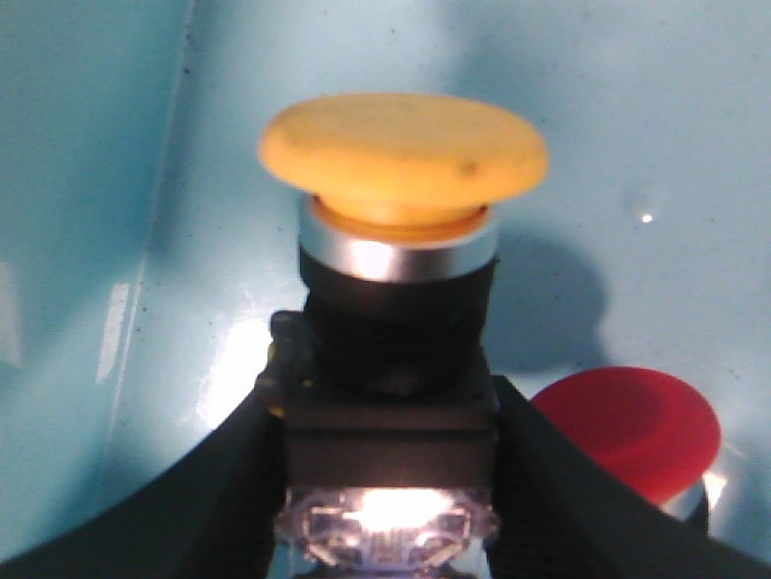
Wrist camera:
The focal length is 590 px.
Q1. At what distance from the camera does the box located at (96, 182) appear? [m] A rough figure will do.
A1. 0.12 m from the camera.

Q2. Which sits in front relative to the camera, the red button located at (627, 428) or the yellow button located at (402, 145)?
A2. I'd say the yellow button.

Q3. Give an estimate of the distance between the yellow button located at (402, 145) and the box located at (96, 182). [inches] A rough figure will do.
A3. Looks like 3 in.

